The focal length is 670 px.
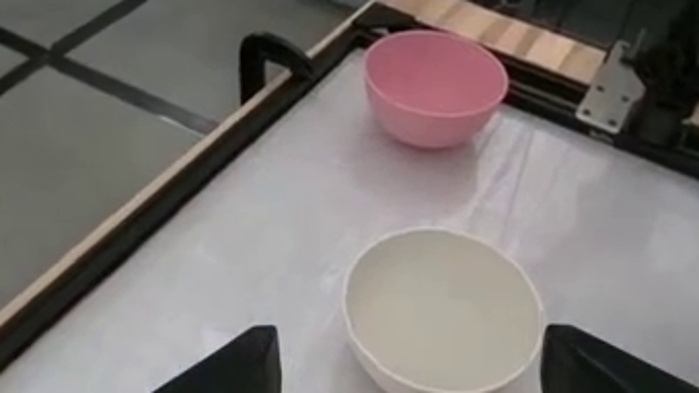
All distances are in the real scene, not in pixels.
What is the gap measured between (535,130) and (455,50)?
0.137m

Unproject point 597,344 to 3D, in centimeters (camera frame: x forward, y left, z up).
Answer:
(9.6, -3.6, -2.2)

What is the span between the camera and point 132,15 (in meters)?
2.576

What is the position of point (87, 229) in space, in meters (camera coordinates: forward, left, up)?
(1.772, 0.699, -0.089)

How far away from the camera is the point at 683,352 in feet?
1.925

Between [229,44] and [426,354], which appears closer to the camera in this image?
[426,354]

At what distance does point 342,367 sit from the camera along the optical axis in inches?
21.30

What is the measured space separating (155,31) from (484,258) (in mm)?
2241

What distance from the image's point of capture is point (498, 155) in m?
0.766

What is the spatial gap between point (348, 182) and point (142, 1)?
7.360ft

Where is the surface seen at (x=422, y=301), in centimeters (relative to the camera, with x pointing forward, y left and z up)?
(55.7, -6.1, -8.9)

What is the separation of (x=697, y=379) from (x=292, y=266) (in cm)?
37.1

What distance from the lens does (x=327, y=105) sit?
2.618 ft

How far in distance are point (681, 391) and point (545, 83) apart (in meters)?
0.828

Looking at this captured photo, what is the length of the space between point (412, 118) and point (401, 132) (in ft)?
0.106

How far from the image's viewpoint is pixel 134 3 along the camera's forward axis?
2641 mm

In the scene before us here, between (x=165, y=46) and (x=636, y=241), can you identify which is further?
(x=165, y=46)

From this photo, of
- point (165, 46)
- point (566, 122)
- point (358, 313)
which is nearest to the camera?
point (358, 313)

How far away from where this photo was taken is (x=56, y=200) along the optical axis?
6.016 ft

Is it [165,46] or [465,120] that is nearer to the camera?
[465,120]

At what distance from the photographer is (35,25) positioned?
2453 millimetres

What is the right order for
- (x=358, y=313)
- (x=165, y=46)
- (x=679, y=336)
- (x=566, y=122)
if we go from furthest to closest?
(x=165, y=46) > (x=566, y=122) > (x=679, y=336) > (x=358, y=313)

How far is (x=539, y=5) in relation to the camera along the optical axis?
2.647 metres
